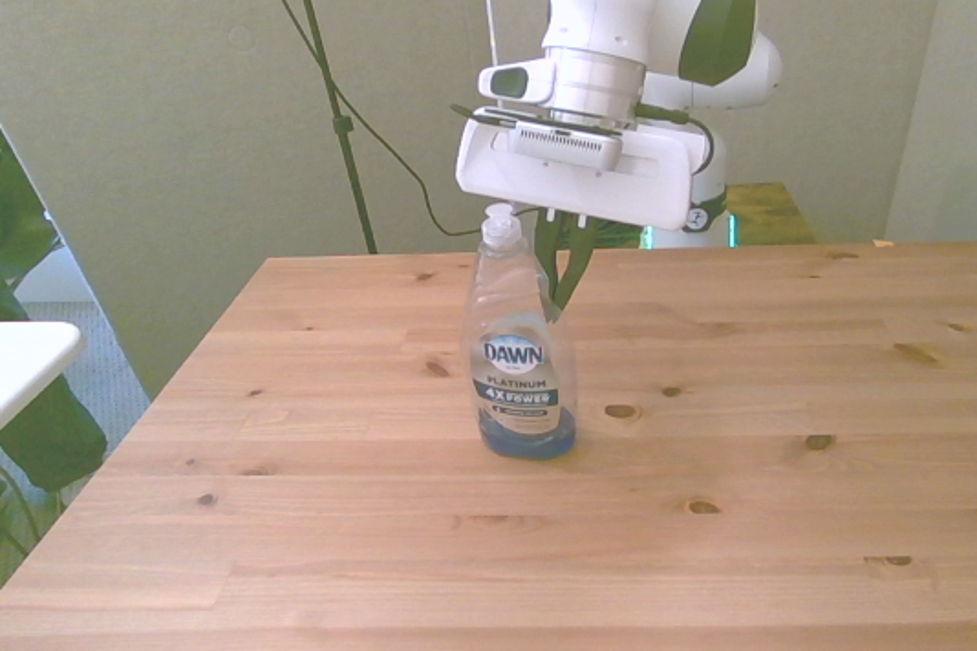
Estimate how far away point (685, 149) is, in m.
0.556
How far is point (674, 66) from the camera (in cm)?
62.7
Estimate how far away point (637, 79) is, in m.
0.553
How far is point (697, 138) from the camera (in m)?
0.566
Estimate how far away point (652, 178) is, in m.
0.565
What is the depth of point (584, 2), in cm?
52.8
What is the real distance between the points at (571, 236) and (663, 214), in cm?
7.8
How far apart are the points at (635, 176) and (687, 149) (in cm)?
4.5
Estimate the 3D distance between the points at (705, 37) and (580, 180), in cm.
16.2
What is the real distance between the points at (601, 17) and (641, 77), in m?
0.055
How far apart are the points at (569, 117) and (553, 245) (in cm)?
10.6
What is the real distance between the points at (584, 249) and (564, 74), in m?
0.140
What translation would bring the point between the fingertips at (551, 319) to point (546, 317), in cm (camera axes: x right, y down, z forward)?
-0.4, -0.2, -1.1
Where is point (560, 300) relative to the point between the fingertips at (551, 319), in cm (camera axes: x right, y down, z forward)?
0.8, -1.6, -1.6
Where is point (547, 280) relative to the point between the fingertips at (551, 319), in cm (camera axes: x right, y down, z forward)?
-0.2, -3.3, -1.7
